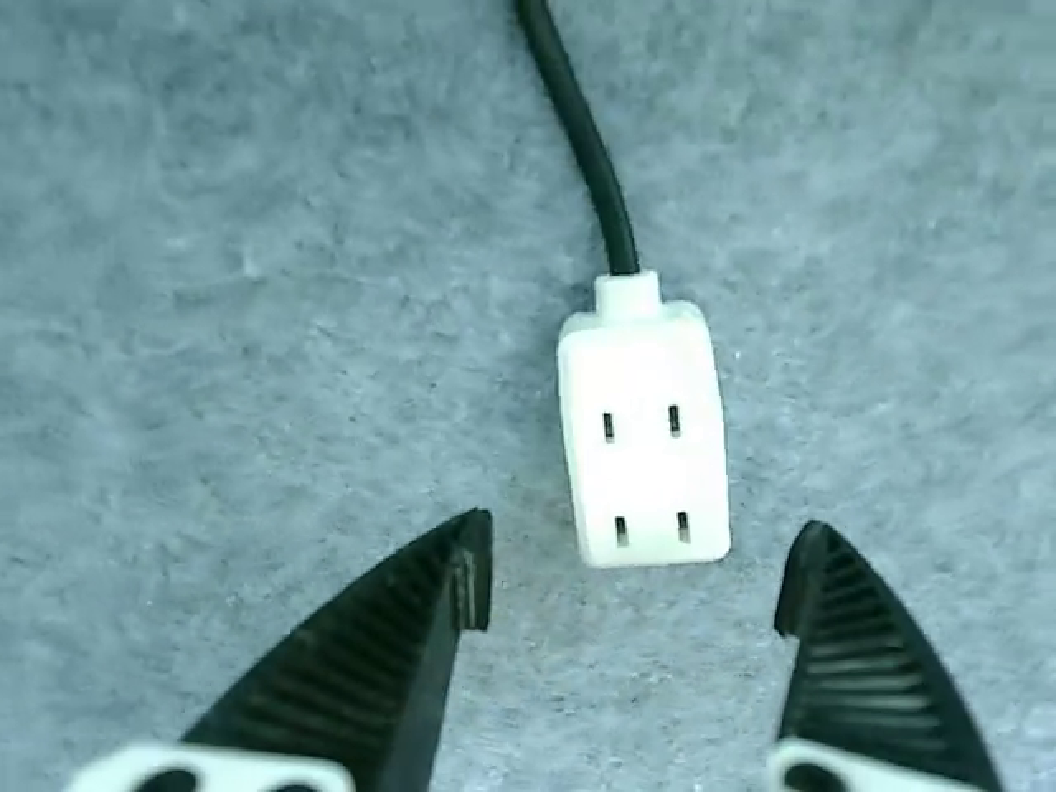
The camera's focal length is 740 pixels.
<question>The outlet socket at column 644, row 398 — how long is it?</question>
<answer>2.3 inches</answer>
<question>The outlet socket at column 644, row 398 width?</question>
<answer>1.2 inches</answer>
